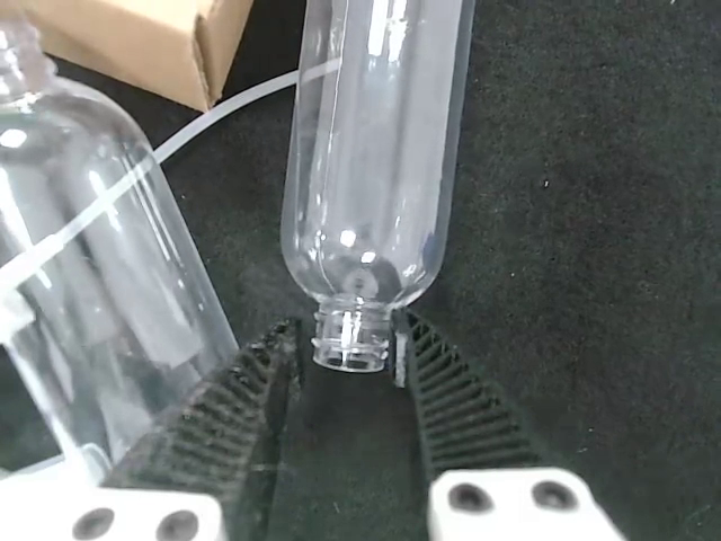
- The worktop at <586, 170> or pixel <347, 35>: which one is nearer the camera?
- pixel <347, 35>
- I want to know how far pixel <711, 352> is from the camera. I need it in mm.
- 174 mm
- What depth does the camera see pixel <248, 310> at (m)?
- 0.152 m
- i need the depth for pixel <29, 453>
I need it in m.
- 0.137 m
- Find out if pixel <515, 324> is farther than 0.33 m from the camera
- no
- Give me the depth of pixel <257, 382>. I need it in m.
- 0.105 m
